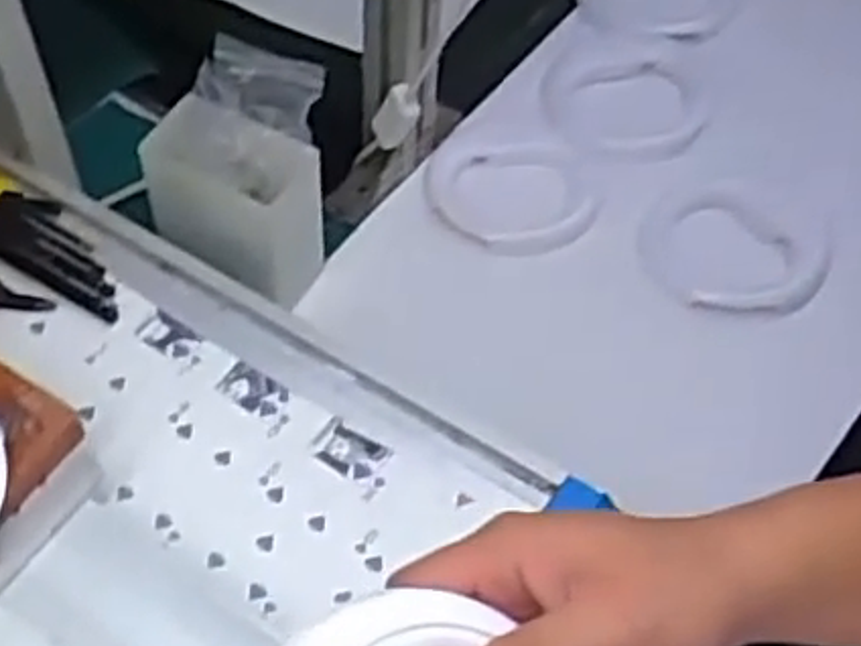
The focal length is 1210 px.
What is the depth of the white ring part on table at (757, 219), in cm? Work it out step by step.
Edges: (639, 248), (830, 248)
Physical span ≈ 14.3 cm
Apparent span = 830 − 639 = 191 px
Depth = focal length × physical span / apparent span = 1210 × 14.3 / 191 = 90.6 cm
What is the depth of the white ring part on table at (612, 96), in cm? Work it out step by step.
Edges: (541, 104), (704, 105)
Physical span ≈ 13.3 cm
Apparent span = √((704 − 541)² + (105 − 104)²) = 163 px
Depth = focal length × physical span / apparent span = 1210 × 13.3 / 163 = 98.7 cm
